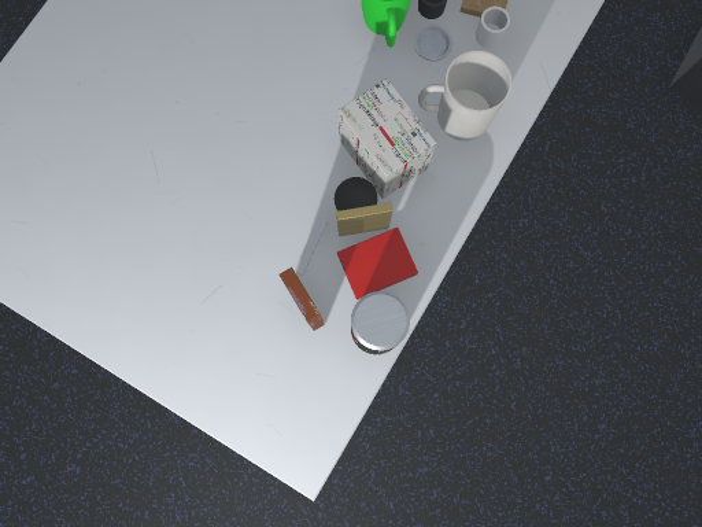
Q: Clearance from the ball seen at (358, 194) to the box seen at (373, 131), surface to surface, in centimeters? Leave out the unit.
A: 0.5
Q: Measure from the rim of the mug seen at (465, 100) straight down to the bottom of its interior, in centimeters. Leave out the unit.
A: 9.4
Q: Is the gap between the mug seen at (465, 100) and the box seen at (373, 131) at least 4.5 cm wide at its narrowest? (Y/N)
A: N
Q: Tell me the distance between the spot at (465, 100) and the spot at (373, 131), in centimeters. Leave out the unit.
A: 17.8
